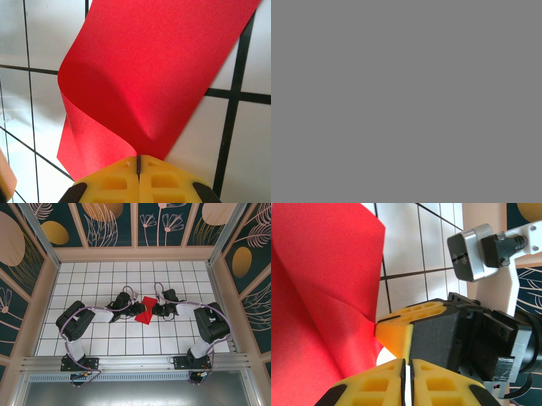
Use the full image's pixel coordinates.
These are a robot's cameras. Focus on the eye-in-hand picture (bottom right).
[request] is the paper near (321,296) left of the jaws
[reply] yep
[request] In the wrist cam view, is the paper near (321,296) up or down from where the gripper points, and by how much?
[reply] 0.025 m up
[request] Can you tell how far the paper near (321,296) is from the camera?
[reply] roughly 0.120 m
